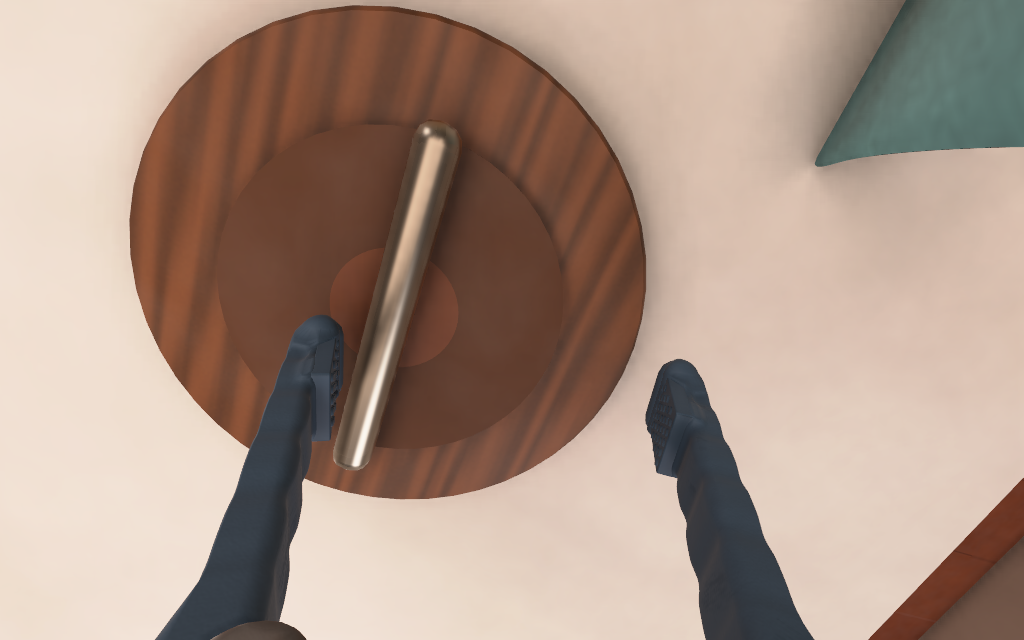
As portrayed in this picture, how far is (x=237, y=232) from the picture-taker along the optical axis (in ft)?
0.568

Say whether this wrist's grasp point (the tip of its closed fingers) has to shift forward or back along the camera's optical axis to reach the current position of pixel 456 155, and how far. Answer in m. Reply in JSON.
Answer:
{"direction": "back", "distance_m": 0.022}

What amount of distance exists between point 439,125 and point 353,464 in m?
0.150

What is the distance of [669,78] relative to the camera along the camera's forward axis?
0.593ft

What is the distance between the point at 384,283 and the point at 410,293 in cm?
1.1

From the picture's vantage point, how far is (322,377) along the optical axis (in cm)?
13.0

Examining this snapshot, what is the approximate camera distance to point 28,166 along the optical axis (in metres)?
0.183

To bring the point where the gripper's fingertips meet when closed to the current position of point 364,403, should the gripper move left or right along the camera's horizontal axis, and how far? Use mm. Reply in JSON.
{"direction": "left", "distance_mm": 60}

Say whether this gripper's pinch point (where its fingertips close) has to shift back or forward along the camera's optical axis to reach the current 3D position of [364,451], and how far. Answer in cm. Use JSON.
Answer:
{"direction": "forward", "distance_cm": 1.9}

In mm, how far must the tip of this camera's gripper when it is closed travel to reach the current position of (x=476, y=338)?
26

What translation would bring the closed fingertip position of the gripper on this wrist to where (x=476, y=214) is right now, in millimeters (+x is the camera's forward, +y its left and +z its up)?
(-1, 11, 64)

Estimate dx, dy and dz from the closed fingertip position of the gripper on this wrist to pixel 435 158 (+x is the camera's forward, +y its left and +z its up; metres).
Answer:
(-0.026, 0.023, 0.078)

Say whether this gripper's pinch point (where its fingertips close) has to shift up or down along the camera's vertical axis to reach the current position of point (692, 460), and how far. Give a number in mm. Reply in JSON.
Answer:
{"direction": "down", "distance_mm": 21}

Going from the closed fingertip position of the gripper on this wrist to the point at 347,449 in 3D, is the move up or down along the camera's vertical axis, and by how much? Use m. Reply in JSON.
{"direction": "down", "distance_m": 0.037}

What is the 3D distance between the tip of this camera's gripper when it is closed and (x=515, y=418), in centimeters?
5.2

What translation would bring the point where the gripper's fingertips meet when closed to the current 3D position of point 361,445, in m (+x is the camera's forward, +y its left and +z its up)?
(0.017, 0.064, -0.035)

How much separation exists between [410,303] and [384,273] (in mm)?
16

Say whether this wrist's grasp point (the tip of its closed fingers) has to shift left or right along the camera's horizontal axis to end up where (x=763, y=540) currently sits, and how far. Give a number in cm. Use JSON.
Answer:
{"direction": "right", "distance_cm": 6.1}

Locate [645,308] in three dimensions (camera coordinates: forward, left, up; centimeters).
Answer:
(21.8, -6.8, 0.6)

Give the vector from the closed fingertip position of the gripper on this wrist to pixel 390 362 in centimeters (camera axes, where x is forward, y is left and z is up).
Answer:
(0.4, 4.7, 0.3)
